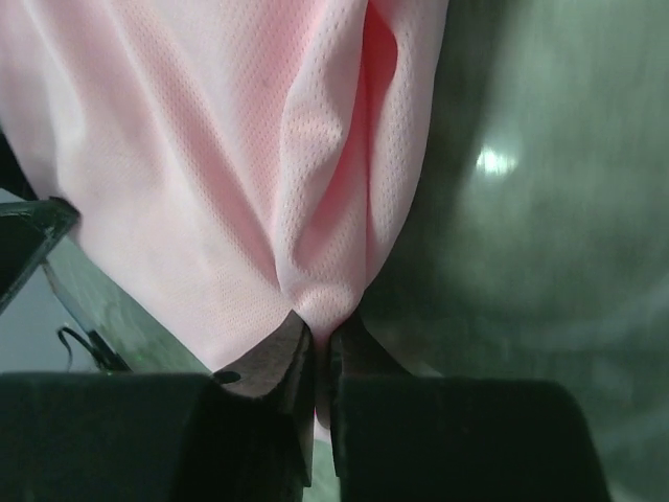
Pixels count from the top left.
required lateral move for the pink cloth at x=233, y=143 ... left
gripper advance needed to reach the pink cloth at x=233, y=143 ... 2.2cm
